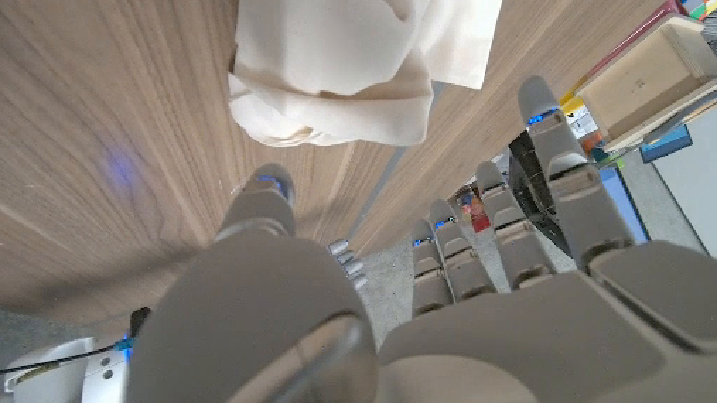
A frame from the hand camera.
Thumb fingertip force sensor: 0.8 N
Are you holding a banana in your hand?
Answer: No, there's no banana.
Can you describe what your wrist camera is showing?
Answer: Your grey robotic hand is reaching over a wood-grain table with a crumpled cream cloth on it, and assorted items are visible off to the right.
From this vantage point, how far off is pixel (149, 9) in cm? Round it. Return JSON.
Answer: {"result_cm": 18}
The cloth seen at (364, 44) — depth in cm? Round it. Return JSON.
Answer: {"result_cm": 16}
Figure out whether pixel (509, 36) or pixel (695, 236) is nearer the camera. Return JSON.
Answer: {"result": "pixel (509, 36)"}
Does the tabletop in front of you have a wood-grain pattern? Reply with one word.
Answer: Yes
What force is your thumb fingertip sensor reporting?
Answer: 0.8 N
